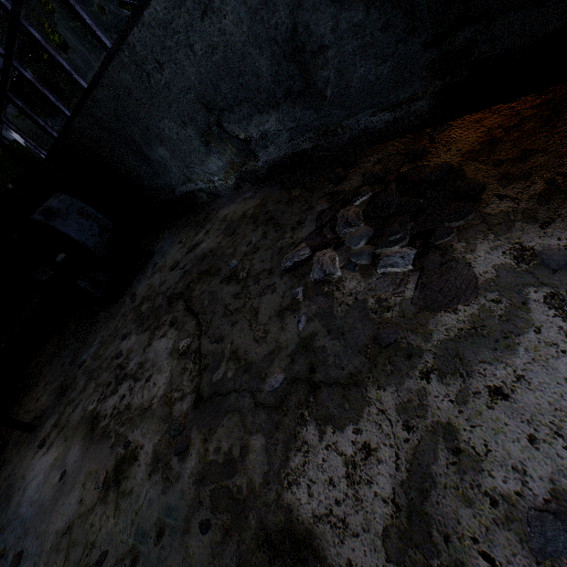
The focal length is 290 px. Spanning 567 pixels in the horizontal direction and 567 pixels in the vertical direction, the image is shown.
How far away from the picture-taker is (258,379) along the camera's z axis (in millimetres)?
2522

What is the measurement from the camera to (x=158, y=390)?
3.27 m

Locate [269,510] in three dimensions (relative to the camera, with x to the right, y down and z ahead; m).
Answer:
(-0.09, 1.43, 1.82)

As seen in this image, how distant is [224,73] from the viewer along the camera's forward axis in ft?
12.6

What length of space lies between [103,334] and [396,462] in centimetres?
530

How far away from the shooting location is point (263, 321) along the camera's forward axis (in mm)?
2951

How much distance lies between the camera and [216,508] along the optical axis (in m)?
2.03

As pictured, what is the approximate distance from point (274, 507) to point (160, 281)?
428 centimetres

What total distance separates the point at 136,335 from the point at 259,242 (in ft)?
7.75

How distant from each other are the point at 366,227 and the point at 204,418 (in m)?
2.28

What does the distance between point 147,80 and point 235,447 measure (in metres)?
5.13

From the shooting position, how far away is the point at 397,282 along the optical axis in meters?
2.30

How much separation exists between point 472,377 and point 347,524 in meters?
1.05

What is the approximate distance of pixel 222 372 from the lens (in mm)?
2840

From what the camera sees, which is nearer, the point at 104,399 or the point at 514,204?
the point at 514,204

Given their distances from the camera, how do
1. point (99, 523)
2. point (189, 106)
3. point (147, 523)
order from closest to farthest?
point (147, 523), point (99, 523), point (189, 106)

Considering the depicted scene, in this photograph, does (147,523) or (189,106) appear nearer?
(147,523)

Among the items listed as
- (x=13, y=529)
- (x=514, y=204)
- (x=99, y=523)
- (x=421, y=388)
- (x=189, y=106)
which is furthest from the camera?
(x=189, y=106)

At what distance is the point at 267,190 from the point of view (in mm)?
4942

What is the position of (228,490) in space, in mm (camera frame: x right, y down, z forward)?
(-392, 1469, 2058)

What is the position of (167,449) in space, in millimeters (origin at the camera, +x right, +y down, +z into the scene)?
(-1045, 1503, 2636)

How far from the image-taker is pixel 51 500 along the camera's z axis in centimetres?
316

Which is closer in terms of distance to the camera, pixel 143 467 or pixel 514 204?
pixel 514 204
